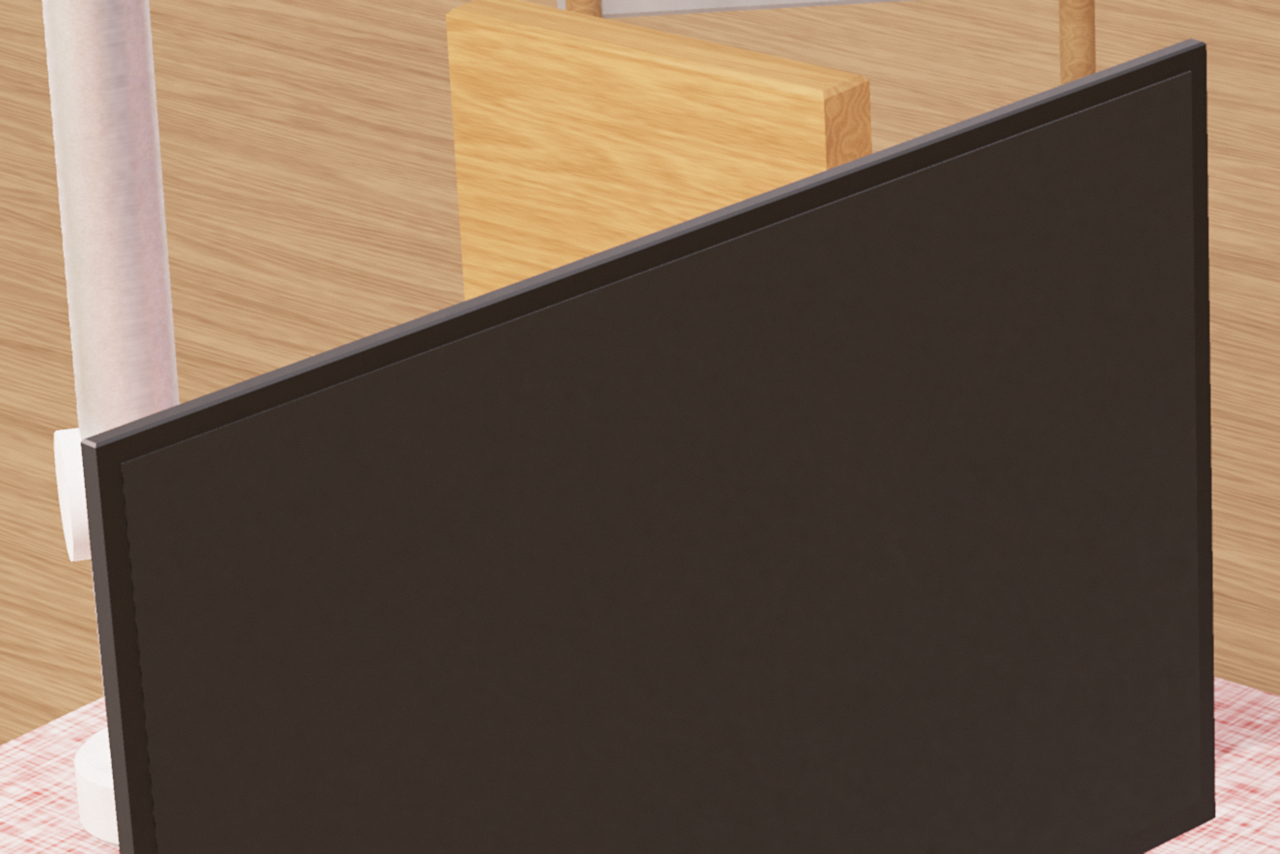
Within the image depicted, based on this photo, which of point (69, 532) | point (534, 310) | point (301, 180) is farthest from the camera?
point (301, 180)

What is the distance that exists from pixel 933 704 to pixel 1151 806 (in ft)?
0.47

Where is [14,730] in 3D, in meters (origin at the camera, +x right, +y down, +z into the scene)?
(-0.523, 0.254, 4.530)

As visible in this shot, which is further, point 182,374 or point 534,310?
point 182,374

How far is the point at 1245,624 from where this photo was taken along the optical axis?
460.3 centimetres

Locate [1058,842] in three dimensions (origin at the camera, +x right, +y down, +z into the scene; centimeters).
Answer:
(15.7, 15.6, 203.7)

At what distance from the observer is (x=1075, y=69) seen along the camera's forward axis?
164.86 inches

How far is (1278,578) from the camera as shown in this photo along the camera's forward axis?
15.385 feet

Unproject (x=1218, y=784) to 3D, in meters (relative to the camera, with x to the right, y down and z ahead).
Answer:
(0.256, 0.158, 2.394)

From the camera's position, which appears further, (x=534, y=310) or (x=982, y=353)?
(x=982, y=353)

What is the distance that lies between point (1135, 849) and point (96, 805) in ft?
1.75

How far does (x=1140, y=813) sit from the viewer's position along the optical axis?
2.07 metres

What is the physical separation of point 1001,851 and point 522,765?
258 mm

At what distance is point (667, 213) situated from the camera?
3.57m

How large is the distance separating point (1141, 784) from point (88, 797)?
1.784 feet

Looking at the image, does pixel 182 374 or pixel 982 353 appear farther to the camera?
pixel 182 374

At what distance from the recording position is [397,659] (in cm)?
177.8

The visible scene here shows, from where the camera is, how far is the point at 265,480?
1.72m

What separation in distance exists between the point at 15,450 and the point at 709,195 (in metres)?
1.71

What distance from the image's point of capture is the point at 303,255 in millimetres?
5576

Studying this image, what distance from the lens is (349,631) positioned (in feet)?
5.78

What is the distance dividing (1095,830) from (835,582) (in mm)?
196

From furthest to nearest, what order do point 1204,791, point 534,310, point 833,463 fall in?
point 1204,791 > point 833,463 > point 534,310
